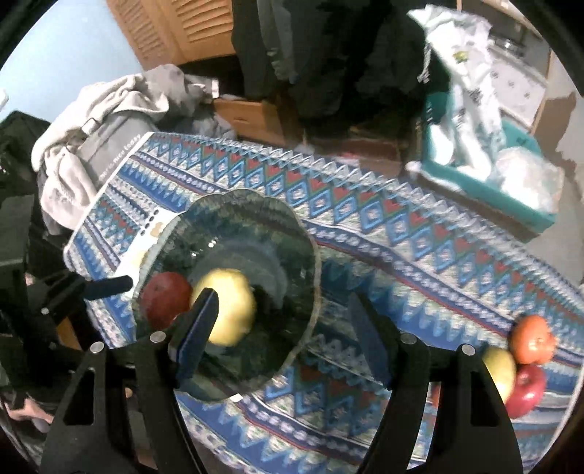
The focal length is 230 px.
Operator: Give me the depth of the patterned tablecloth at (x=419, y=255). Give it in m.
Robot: 0.22
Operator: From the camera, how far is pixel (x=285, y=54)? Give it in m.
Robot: 0.37
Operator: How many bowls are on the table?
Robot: There is one bowl on the table.
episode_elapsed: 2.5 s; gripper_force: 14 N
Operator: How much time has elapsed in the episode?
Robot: 2.5 s
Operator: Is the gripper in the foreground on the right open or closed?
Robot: It is open.
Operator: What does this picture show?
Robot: Black robot grippers reach over a table with a blue patterned cloth, where a dark bowl holds a red and a yellow fruit-like item and more colourful round items sit at the right.
